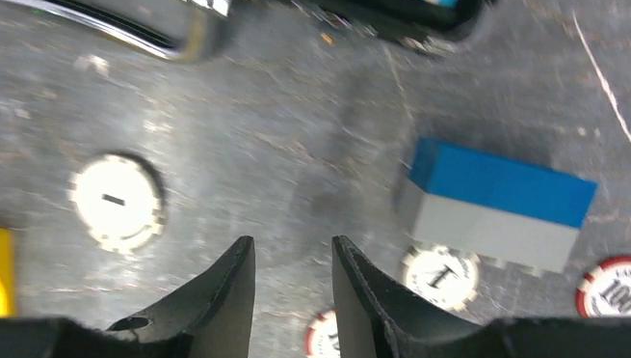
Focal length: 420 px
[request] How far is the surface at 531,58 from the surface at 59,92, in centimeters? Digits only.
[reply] 20.6
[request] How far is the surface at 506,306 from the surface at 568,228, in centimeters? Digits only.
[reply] 6.0
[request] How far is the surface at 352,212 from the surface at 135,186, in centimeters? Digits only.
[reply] 9.8
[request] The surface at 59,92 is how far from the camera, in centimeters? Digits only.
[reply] 17.9
